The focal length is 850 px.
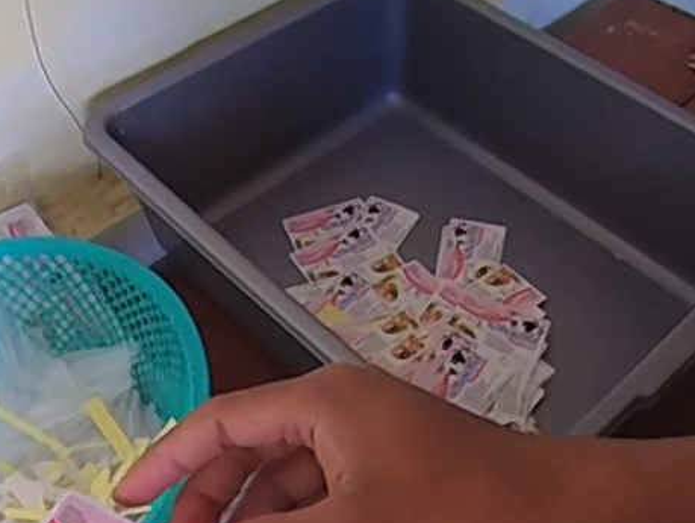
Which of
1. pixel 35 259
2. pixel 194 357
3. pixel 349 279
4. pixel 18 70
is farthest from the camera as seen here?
pixel 349 279

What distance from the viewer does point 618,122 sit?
603mm

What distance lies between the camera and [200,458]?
0.312m

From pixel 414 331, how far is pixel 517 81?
0.714 ft

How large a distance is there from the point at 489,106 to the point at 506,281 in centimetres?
15.3

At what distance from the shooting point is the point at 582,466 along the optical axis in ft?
0.921

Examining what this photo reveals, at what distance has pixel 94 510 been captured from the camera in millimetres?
301

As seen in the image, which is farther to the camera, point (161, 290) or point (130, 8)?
point (130, 8)

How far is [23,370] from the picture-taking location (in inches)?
20.79

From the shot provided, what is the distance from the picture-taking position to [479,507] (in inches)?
10.72

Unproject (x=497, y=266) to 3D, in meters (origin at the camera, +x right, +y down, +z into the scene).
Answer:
(0.112, 0.004, 0.628)

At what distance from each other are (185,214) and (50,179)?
16.2cm

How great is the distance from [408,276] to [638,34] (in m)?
0.393

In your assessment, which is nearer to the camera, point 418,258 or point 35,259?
point 35,259

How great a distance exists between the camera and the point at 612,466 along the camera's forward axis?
281 mm

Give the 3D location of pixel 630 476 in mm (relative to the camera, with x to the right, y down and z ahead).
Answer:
(96, 73, 281)

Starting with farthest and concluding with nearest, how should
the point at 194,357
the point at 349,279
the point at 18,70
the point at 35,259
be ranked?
the point at 349,279
the point at 18,70
the point at 35,259
the point at 194,357

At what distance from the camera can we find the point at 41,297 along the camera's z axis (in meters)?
0.525

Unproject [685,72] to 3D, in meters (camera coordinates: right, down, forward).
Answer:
(0.318, -0.178, 0.788)

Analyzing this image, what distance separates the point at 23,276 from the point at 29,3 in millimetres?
171

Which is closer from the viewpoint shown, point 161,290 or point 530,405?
point 161,290

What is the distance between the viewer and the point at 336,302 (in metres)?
0.617

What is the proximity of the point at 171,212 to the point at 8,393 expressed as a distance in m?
0.147
